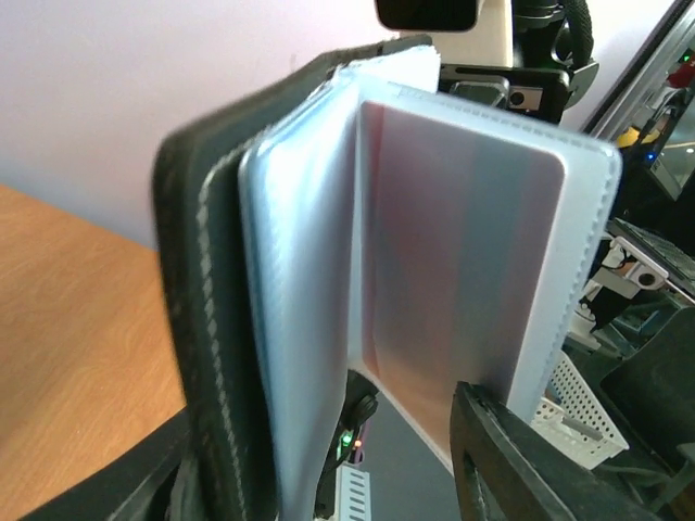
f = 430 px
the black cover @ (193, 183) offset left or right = Left: 2 cm.
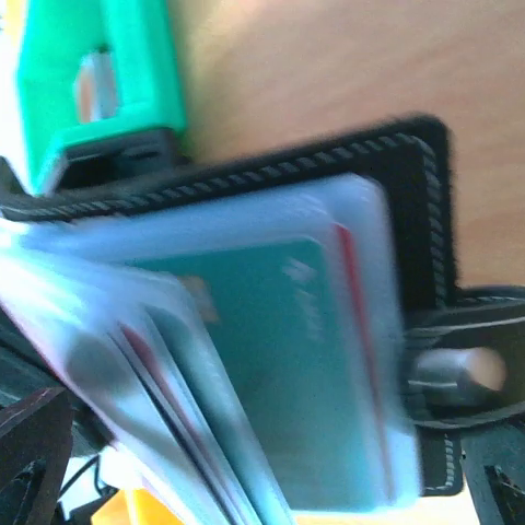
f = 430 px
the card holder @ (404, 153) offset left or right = Right: 2 cm.
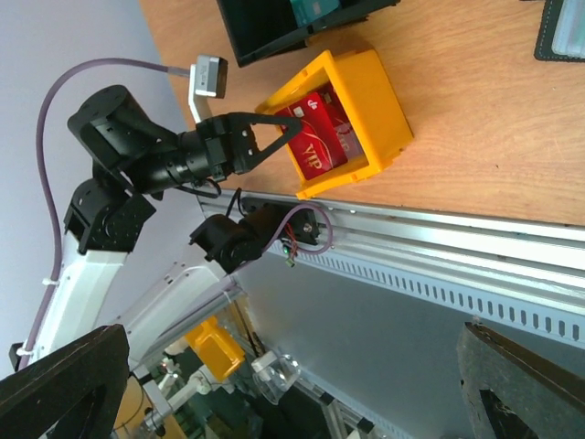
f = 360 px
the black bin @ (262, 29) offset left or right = Left: 3 cm.
